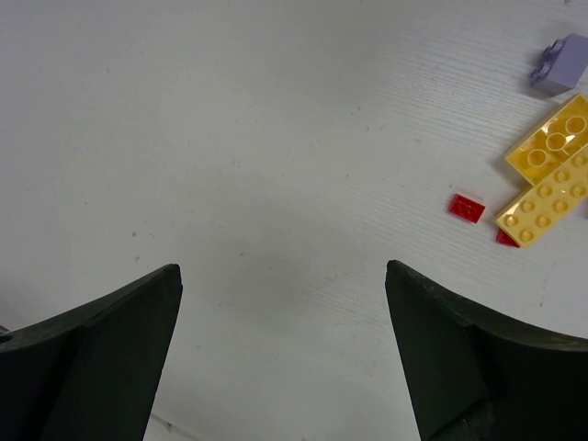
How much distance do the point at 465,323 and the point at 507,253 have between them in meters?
0.257

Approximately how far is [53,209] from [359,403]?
0.404 meters

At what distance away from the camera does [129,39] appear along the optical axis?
0.360 meters

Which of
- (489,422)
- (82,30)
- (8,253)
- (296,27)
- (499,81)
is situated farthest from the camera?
(8,253)

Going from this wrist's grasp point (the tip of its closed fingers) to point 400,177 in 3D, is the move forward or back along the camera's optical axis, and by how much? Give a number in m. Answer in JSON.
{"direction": "forward", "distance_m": 0.164}

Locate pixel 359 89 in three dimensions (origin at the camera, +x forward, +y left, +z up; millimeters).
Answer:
(310, -55, 114)

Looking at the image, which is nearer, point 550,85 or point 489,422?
point 489,422

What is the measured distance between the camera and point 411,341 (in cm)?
11.6

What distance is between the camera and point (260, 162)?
1.130ft

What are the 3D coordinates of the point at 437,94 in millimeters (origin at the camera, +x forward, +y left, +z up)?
(294, -116, 105)

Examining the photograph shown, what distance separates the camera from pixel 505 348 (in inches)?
2.53

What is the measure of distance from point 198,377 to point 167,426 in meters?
0.086

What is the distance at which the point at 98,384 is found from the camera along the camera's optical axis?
0.286ft

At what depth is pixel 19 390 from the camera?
6.2 cm

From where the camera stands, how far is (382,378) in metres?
0.348

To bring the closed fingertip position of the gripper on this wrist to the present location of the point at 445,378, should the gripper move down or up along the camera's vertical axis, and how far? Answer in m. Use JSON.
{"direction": "down", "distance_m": 0.020}

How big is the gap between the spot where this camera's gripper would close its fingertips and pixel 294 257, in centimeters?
20.3

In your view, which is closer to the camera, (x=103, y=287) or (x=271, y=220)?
(x=271, y=220)

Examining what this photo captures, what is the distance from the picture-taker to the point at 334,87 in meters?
0.315

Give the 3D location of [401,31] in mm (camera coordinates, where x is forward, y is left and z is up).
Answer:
(293, -86, 156)

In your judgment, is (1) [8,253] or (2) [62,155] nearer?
(2) [62,155]

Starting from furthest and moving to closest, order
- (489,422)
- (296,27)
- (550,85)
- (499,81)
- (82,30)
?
1. (82,30)
2. (296,27)
3. (499,81)
4. (550,85)
5. (489,422)

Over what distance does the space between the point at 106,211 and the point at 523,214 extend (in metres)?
0.406

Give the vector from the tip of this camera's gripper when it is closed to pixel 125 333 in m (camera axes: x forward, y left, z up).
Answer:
(-0.049, 0.042, -0.012)

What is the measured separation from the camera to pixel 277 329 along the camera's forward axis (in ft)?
1.212

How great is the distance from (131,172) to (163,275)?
29.4 centimetres

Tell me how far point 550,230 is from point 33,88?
534 mm
